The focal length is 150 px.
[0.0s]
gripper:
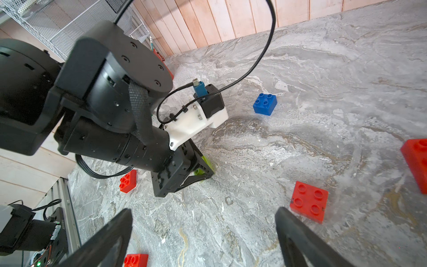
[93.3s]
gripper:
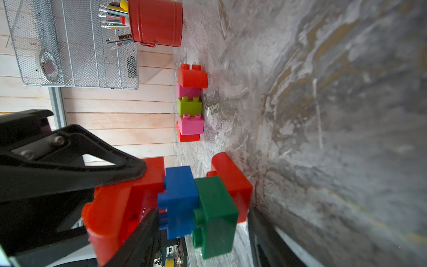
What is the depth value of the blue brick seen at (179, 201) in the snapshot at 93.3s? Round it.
8 cm.
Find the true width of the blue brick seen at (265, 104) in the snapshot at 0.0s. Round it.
4 cm.
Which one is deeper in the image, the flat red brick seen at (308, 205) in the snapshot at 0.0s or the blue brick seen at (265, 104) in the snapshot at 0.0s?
The blue brick.
